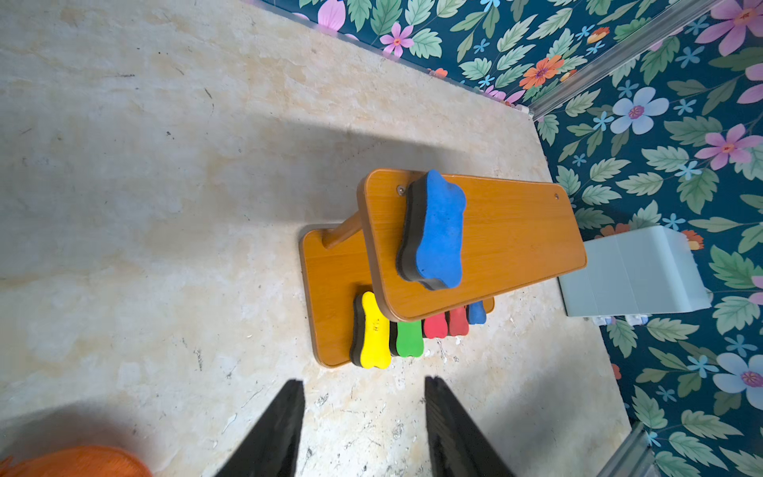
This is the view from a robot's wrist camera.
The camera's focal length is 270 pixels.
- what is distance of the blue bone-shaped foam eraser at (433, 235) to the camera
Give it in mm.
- about 166 mm
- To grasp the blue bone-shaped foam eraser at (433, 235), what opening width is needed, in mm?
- about 39 mm
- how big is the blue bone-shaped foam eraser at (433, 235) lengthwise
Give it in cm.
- about 7.4 cm
